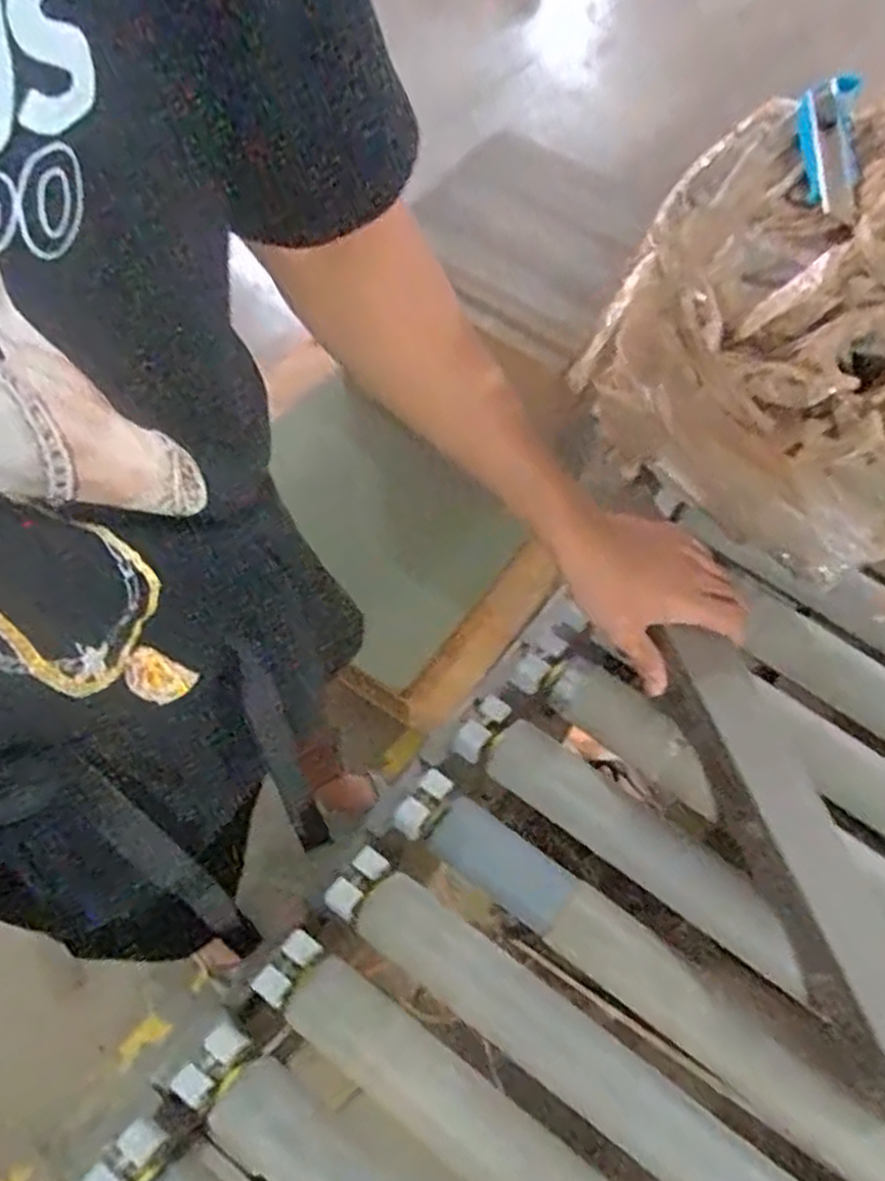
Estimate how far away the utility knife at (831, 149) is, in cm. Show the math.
Edge pixels: (842, 74), (838, 223)
Actual span across the view ≈ 10.2 cm
Apparent span = sqrt((842 - 838)^2 + (223 - 74)^2) = 149 px
Focal length ≈ 790 px
Distance from the camera = focal length * actual span / apparent span = 790 * 10.2 / 149 = 54.1 cm
